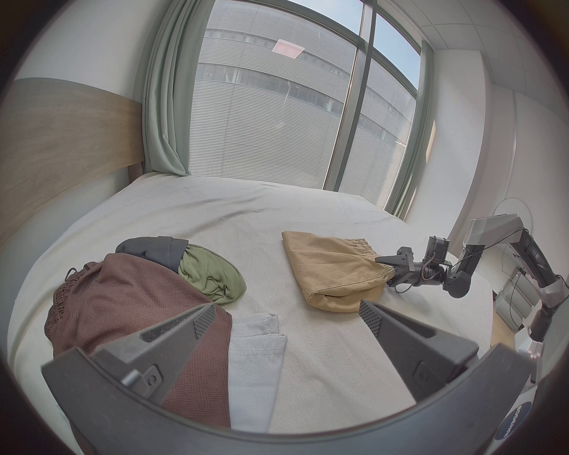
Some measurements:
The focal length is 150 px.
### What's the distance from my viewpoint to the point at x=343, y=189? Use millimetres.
1545 millimetres

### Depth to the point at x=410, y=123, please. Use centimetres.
140.0 centimetres

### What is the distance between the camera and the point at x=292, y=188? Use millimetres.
1165 millimetres

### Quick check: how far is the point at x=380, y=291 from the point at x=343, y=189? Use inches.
55.7 inches

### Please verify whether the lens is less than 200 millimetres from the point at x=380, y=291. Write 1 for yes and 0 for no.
0

